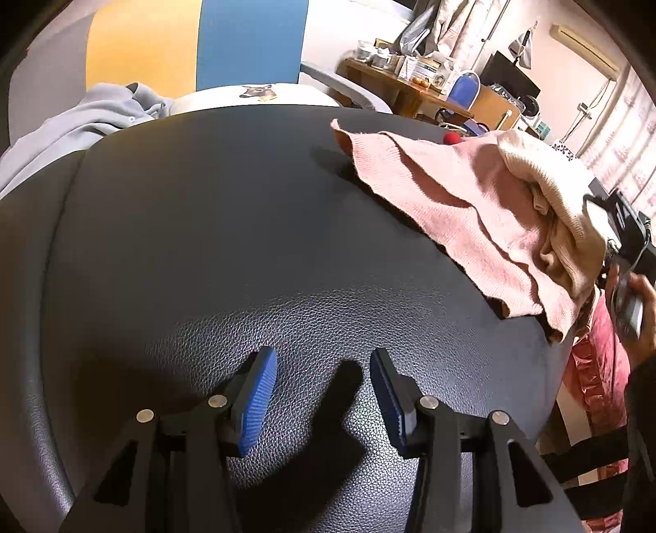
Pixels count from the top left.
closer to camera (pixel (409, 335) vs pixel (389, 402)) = pixel (389, 402)
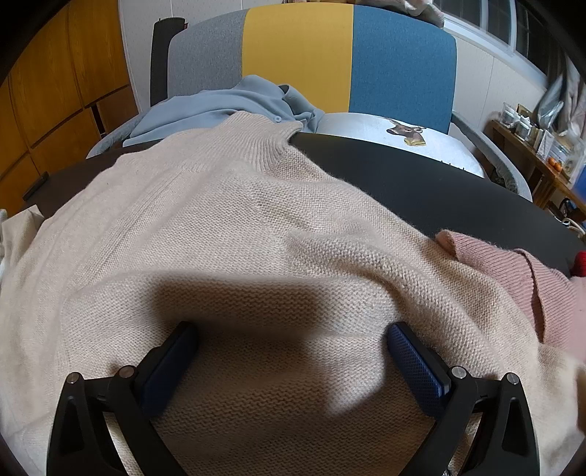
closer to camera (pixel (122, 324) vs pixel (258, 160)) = pixel (122, 324)
